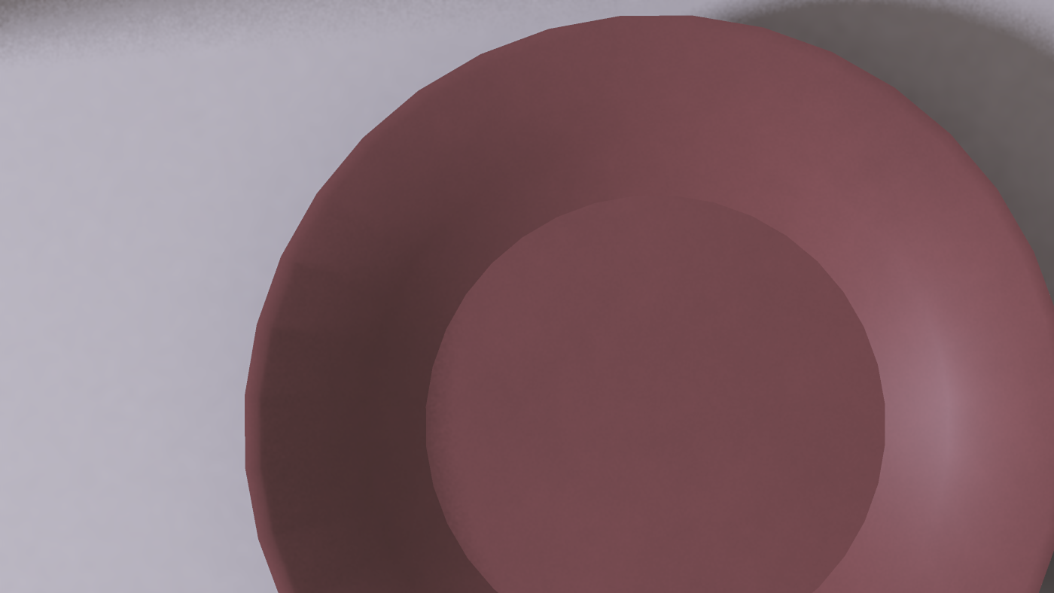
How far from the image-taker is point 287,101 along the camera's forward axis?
0.90 m

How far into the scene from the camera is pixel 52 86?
898 mm

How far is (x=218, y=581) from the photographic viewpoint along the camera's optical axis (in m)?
0.90

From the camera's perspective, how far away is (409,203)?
88.3cm

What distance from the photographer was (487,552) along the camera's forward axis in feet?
2.94

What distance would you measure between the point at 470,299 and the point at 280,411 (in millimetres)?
51

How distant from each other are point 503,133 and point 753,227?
2.40 inches

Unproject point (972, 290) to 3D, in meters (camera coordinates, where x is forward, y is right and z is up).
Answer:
(0.882, 0.099, 0.001)

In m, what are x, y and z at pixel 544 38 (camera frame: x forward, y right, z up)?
(0.874, 0.004, 0.057)

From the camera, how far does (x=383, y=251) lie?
88.4 centimetres

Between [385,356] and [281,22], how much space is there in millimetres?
79

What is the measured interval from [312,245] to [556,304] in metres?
0.06

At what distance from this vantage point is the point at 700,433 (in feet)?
2.94

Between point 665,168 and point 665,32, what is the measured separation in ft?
0.11

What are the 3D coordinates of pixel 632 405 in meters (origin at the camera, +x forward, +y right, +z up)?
(0.895, 0.024, -0.025)

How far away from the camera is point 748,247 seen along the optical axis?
894 mm

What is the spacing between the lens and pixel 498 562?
2.937ft

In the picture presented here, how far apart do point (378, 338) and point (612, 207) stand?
0.198 feet
